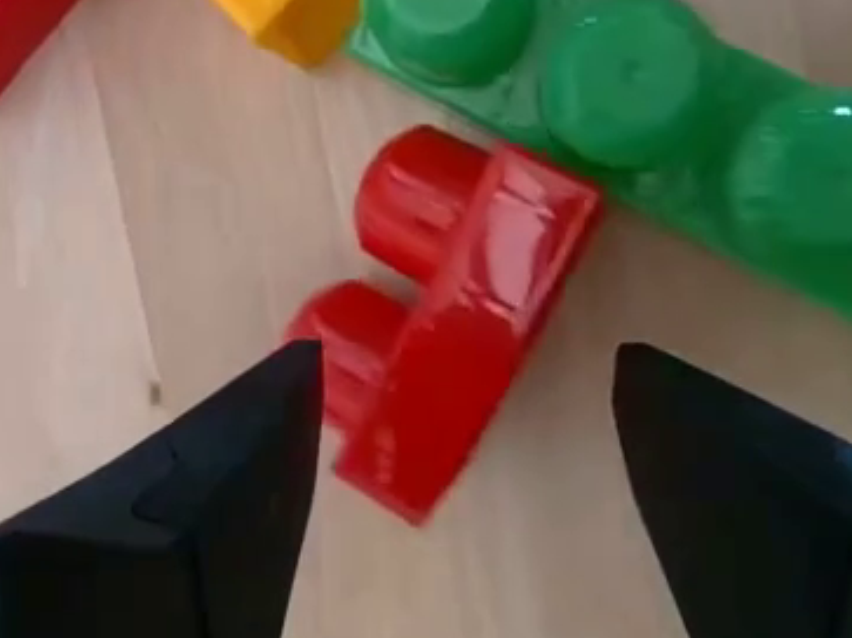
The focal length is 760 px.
Along the gripper's pointing direction, the long green studded brick at x=763, y=160 lies ahead of the fingertips by 0.4 in.
Distance from the fingertips to the small red two-stud plastic brick at x=477, y=221: 1.0 in.
The in-plane displacement between the gripper axis and the long green studded brick at x=763, y=160 amounts to 1.6 in right and 1.2 in up.
